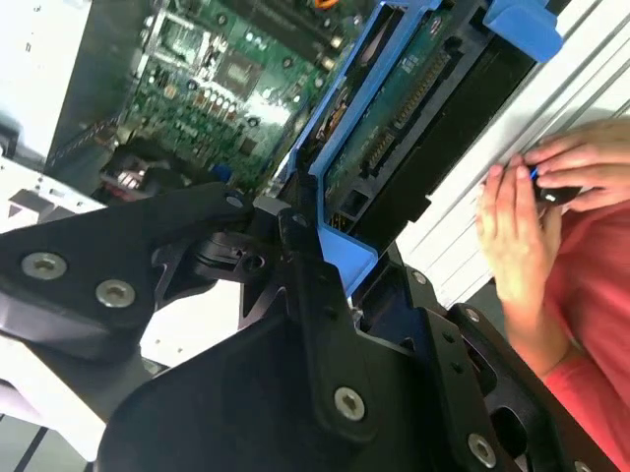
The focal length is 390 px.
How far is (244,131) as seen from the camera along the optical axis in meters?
0.445

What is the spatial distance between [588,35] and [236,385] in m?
0.516

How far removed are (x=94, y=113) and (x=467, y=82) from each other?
37.3cm

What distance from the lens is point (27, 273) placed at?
0.062 m

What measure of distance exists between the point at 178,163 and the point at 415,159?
1.115 ft

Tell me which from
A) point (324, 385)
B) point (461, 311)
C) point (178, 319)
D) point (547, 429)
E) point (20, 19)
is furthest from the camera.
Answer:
point (178, 319)

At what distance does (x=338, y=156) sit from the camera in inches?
5.82

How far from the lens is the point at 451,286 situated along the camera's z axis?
1.951 feet

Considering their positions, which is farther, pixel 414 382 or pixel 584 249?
pixel 584 249

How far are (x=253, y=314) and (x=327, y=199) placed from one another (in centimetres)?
5.2

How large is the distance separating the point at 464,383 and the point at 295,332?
37 millimetres

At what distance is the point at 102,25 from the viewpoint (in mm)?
286

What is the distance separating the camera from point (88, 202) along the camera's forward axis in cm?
32.1

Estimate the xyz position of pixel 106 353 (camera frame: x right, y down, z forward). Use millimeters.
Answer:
(-34, 20, 64)

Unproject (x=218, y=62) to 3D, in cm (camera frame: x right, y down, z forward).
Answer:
(-9.9, -17.9, 40.4)

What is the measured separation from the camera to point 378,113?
127 millimetres

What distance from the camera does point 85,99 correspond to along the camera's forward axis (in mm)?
327

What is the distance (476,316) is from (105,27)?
12.90 inches

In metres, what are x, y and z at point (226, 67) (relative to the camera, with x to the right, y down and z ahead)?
(-0.090, -0.174, 0.406)

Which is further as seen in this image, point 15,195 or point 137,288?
point 15,195

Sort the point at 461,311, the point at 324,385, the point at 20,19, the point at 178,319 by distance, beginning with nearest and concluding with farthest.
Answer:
the point at 324,385, the point at 461,311, the point at 20,19, the point at 178,319

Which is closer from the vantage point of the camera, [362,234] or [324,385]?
[324,385]

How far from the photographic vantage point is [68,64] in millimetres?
276
